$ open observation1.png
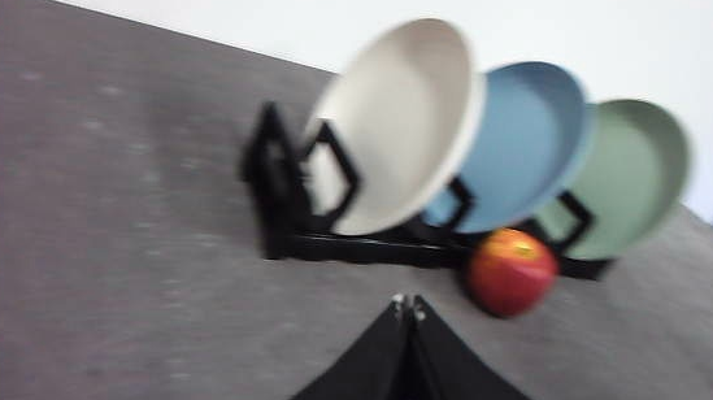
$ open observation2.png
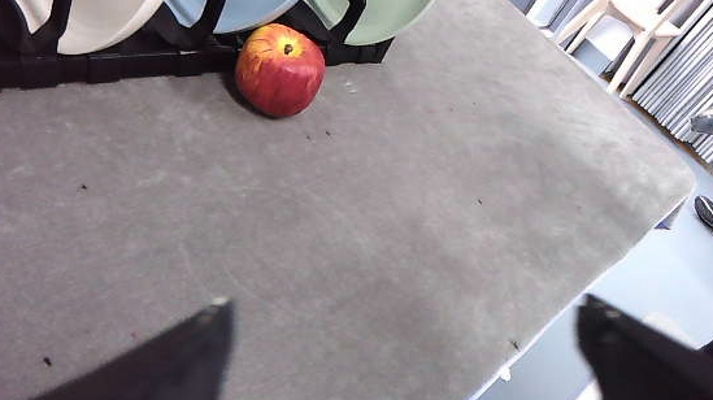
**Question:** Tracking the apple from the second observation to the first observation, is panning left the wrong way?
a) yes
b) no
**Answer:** a) yes

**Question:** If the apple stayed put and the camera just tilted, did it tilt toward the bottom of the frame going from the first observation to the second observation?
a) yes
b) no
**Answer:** a) yes

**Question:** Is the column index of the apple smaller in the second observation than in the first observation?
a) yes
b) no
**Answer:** a) yes

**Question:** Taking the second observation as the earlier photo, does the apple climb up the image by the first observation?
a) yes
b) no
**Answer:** b) no

